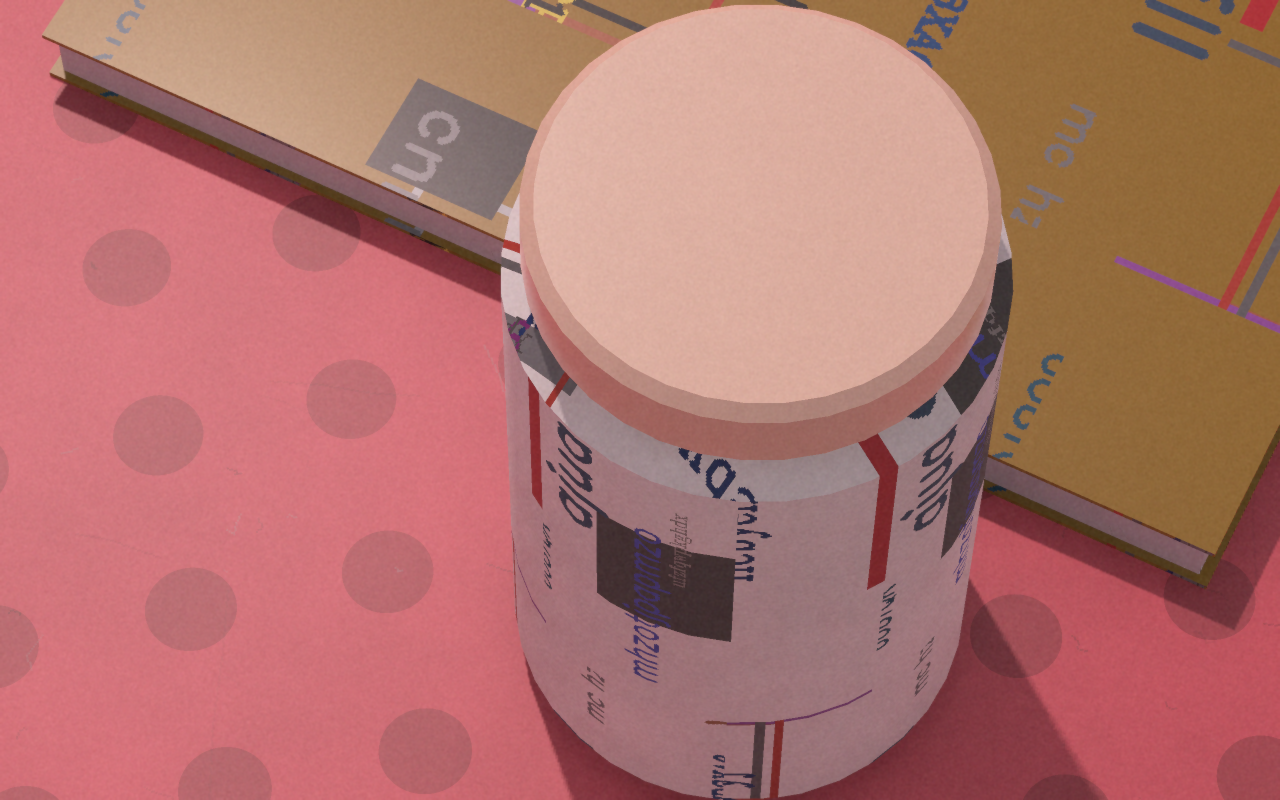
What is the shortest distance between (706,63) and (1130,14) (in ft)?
0.536

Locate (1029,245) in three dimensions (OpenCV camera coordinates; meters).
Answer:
(0.065, -0.026, 0.778)

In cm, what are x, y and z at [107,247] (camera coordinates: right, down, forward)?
(-9.0, -2.6, 79.2)

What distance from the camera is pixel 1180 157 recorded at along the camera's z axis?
78.6 centimetres

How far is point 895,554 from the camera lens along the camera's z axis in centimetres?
67.5

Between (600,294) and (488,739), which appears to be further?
(488,739)

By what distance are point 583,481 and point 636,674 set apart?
0.180 feet

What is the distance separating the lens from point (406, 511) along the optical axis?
76.9 centimetres

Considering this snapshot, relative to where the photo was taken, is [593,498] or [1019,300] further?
[1019,300]

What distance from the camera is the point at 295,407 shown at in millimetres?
778

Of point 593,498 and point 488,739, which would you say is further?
point 488,739

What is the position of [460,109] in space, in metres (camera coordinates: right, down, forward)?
(-0.030, -0.049, 0.790)

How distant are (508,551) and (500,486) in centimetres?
1.2

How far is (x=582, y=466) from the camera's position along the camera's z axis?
2.157ft

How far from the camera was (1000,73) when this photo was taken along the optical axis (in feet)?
2.604

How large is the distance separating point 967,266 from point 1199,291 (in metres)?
0.142

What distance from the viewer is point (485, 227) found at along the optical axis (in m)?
0.779

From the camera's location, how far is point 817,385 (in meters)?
0.632

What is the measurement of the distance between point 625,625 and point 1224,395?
126 millimetres

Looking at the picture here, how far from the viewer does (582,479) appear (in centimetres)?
66.1

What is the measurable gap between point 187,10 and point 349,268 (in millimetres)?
53
